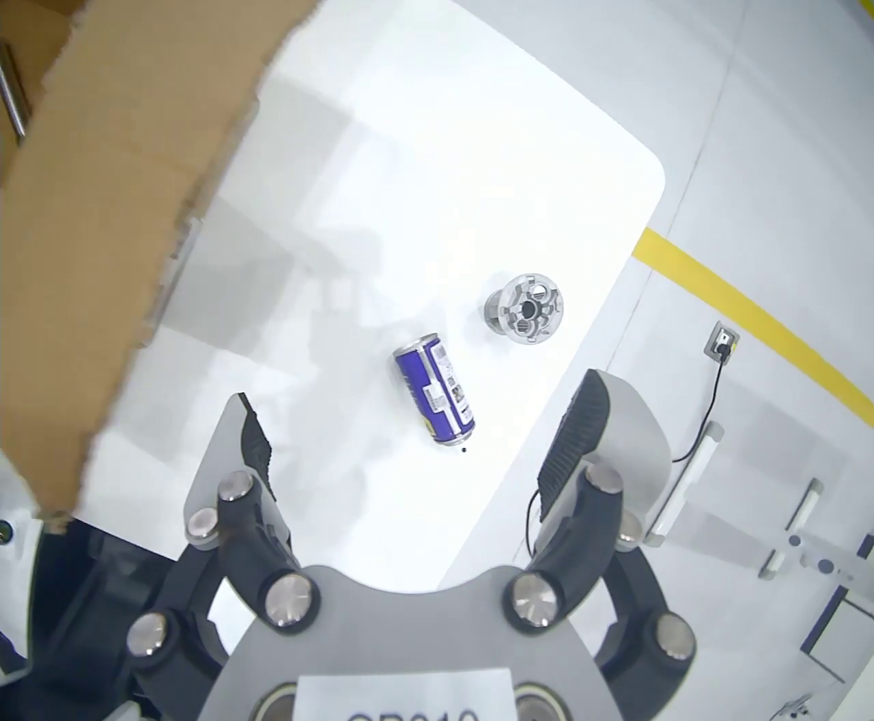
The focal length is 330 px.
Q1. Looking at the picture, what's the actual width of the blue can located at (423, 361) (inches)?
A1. It's about 1.6 inches across.

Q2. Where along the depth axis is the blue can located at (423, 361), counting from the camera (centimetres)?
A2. 27.9 centimetres from the camera.

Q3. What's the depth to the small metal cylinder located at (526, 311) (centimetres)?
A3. Around 26.2 centimetres.

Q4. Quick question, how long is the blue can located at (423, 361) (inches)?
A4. Best guess, 3.8 inches.

